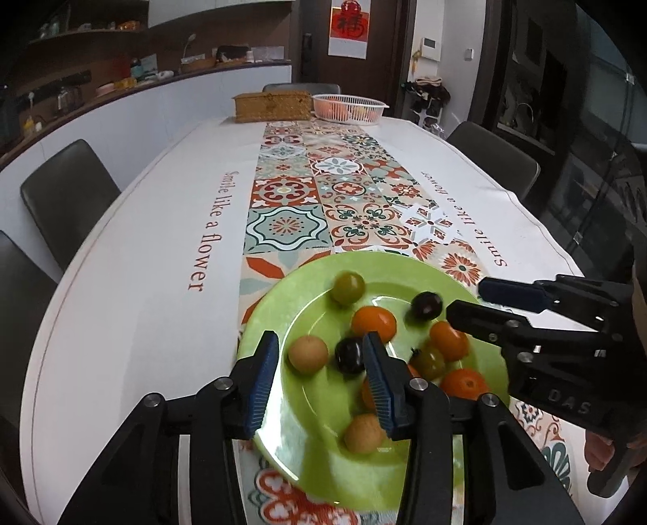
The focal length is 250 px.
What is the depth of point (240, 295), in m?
0.221
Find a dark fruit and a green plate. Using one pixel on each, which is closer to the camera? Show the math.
Dark fruit: at (349, 355), depth: about 16.1 cm
Green plate: at (283, 303), depth: about 19.5 cm
Depths: 16.1 < 19.5
Closer: dark fruit
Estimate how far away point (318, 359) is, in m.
0.160
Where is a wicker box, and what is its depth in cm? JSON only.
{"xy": [272, 106], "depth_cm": 65.6}
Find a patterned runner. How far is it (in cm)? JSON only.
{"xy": [323, 189], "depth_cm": 36.2}
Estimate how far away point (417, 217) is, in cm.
32.7
